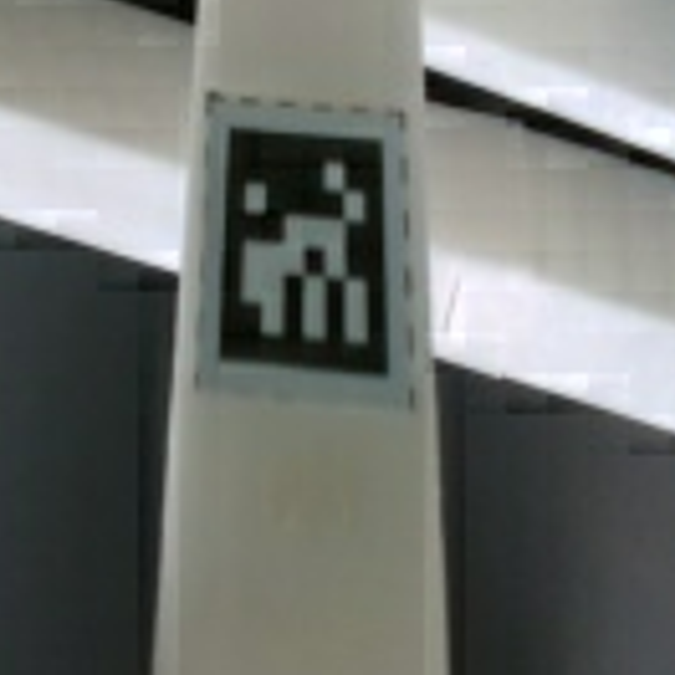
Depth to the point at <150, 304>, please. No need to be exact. about 0.25 m
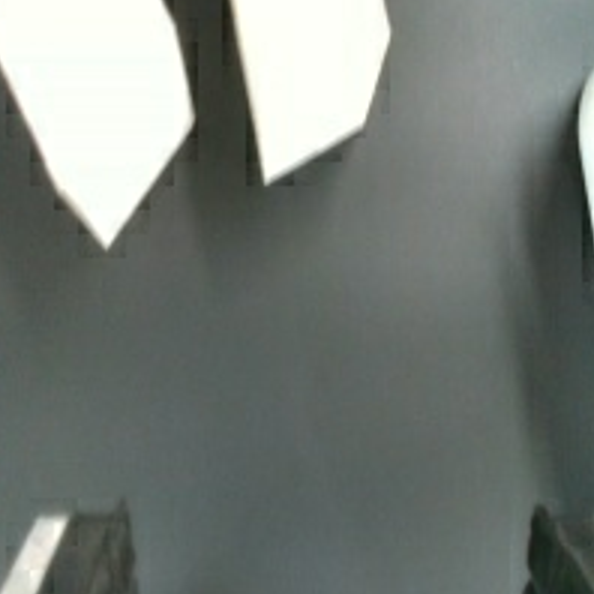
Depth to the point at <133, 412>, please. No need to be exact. about 0.13 m
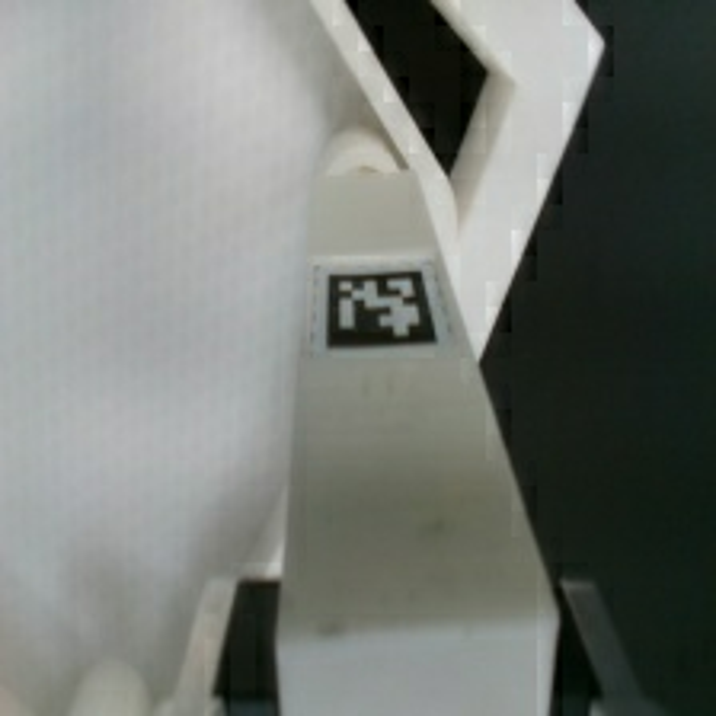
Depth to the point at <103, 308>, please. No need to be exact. about 0.19 m
